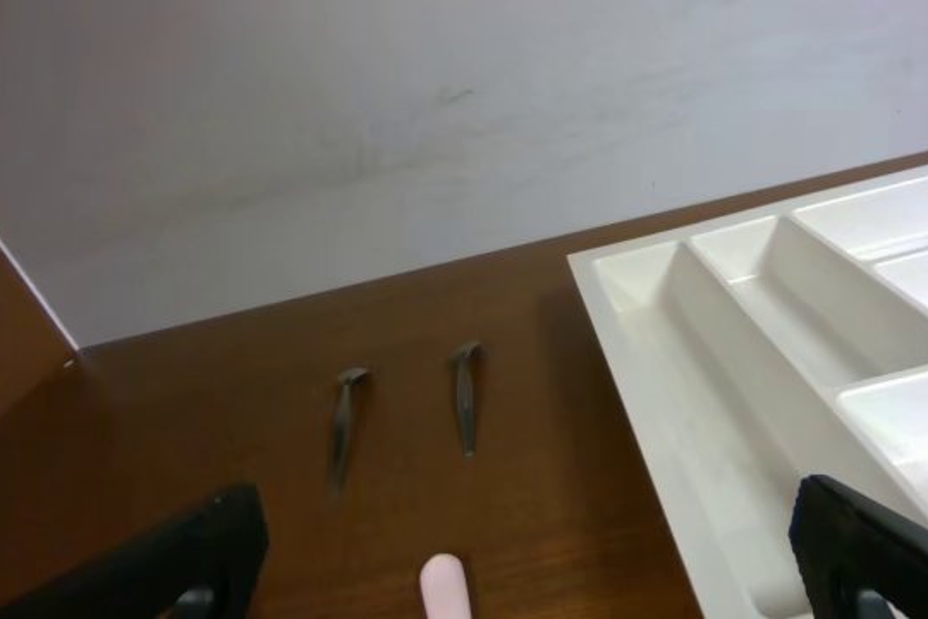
**How far is the shiny metal cutlery handle near 353,375 from where the fingertips are? Report lengths in inches. Number only.**
15.7

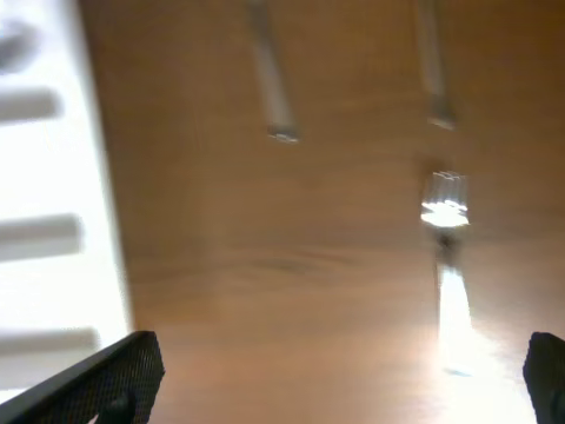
**How far is the metal fork near 443,205 from where the fingertips are? Report lengths in inches. Number only.**
10.2

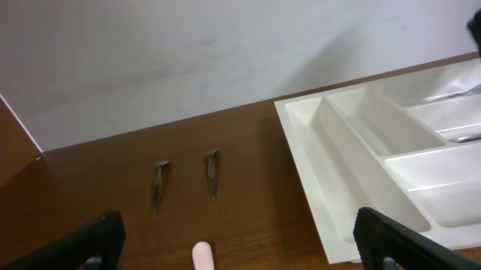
**How far is the shiny metal cutlery handle near 211,167 from where the fingertips are? Report lengths in inches. Number only.**
13.0

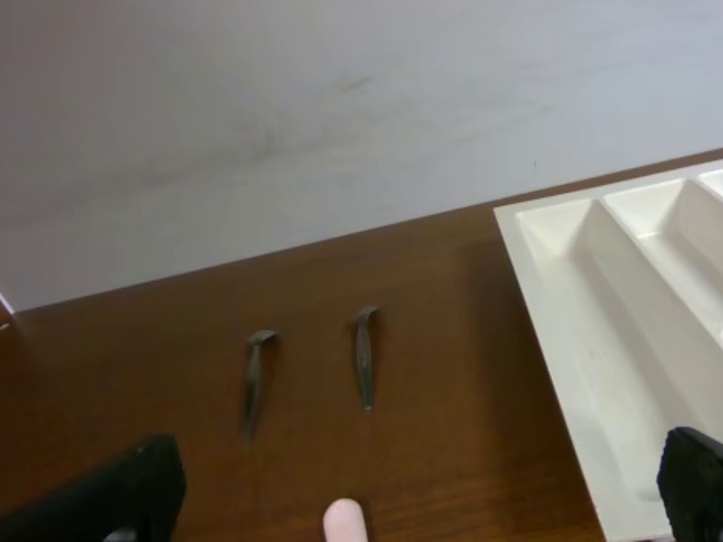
**How far is the shiny metal cutlery handle near 363,344 from where the fingertips are? Report lengths in inches. Number only.**
13.0

